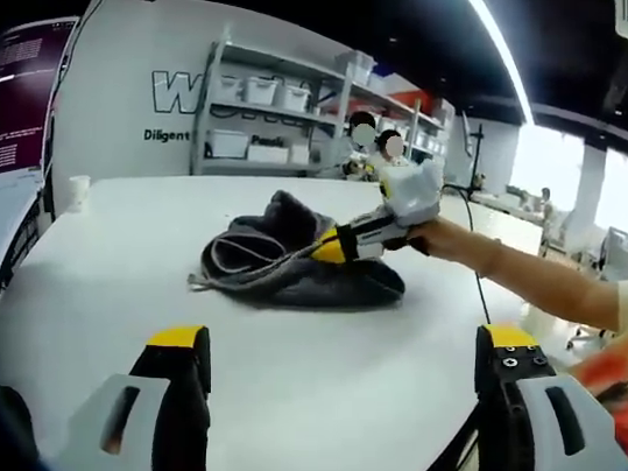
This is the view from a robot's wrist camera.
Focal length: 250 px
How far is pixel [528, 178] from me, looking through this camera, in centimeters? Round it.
377
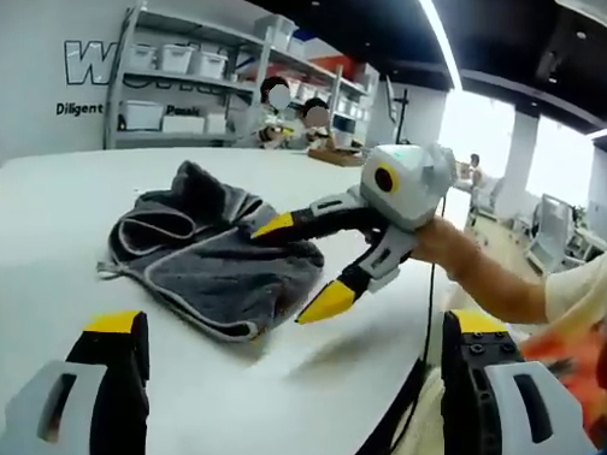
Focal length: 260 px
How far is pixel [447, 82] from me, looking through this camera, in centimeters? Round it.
439
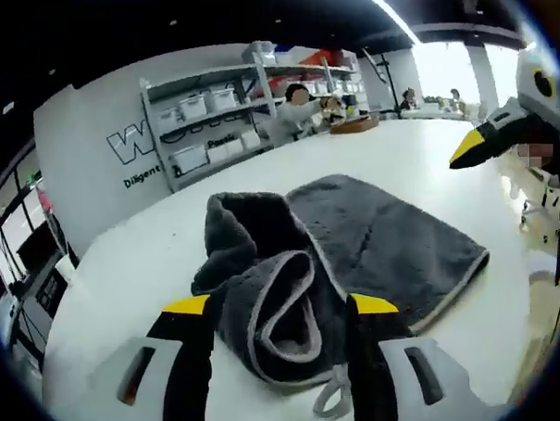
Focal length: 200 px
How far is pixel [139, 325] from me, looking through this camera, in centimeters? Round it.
17
